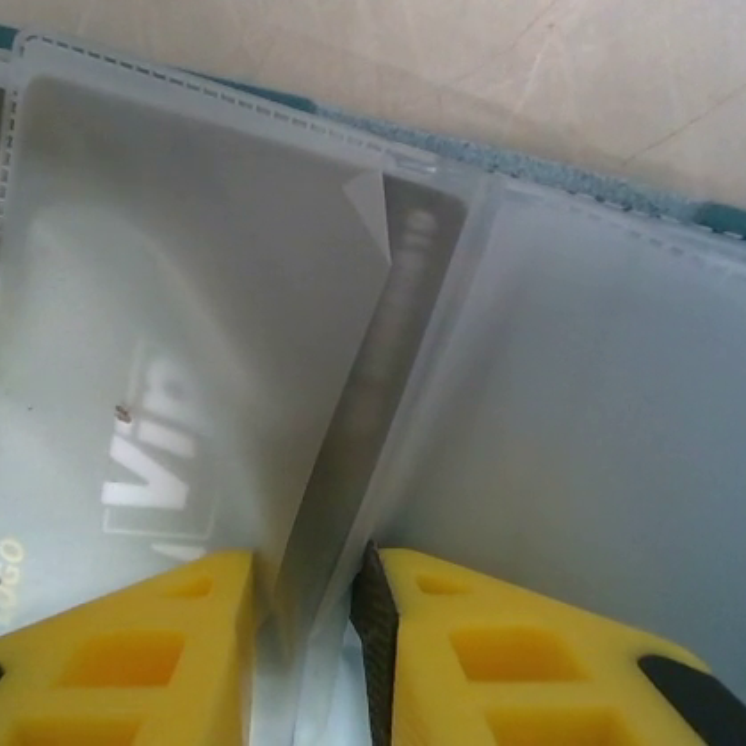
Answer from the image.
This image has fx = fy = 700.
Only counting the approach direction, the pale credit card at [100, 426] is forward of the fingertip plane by 8 mm.
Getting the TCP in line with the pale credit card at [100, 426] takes 28 mm left and 20 mm up.
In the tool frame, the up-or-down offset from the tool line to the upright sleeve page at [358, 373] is 32 mm up.
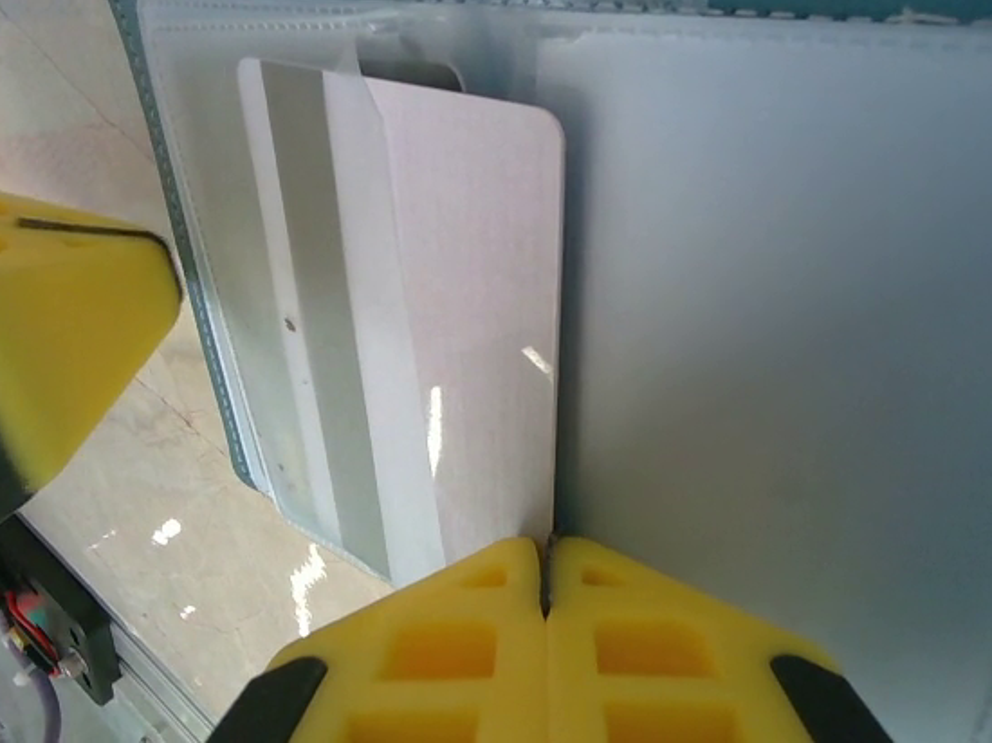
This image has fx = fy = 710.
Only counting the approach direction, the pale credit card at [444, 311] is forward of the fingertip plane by 11 mm.
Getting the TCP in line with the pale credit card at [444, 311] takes 13 mm left and 34 mm up.
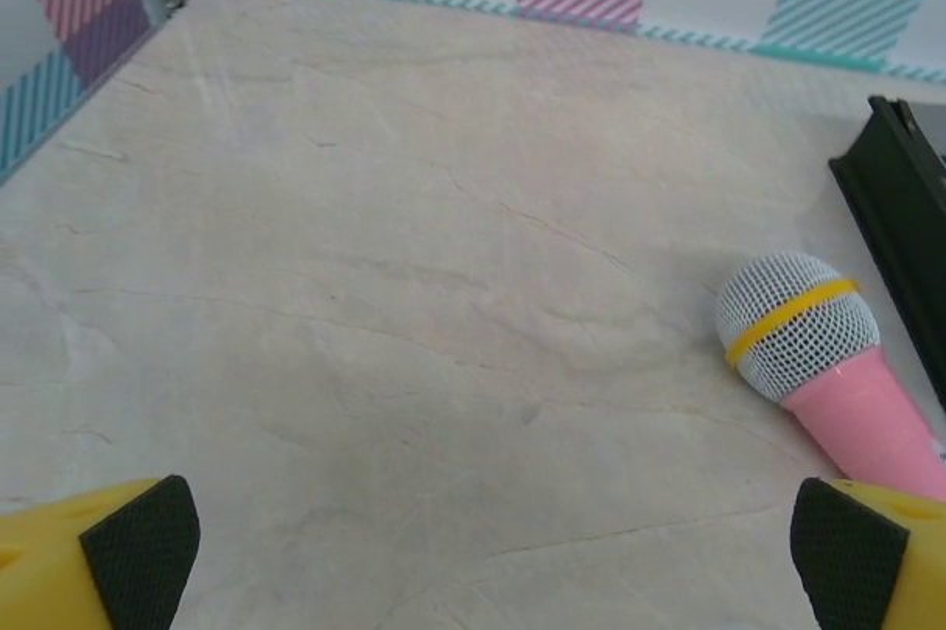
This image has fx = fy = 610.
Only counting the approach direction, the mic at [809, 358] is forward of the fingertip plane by 103 mm.
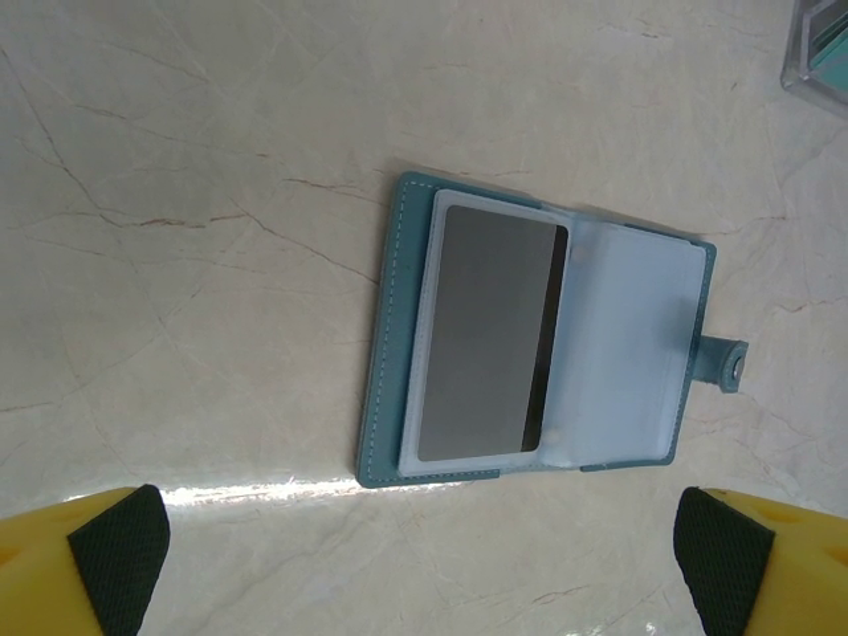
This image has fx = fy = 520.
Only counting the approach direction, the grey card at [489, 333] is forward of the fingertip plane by 92 mm.
